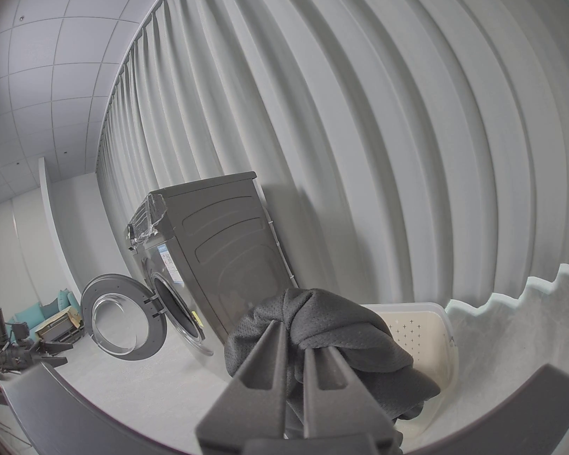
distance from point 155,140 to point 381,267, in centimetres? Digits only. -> 173.7
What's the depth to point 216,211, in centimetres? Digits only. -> 52.8
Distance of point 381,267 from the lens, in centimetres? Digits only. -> 70.9
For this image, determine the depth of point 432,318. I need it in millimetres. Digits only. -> 349
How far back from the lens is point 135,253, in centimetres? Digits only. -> 64.5
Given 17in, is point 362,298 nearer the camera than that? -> Nope
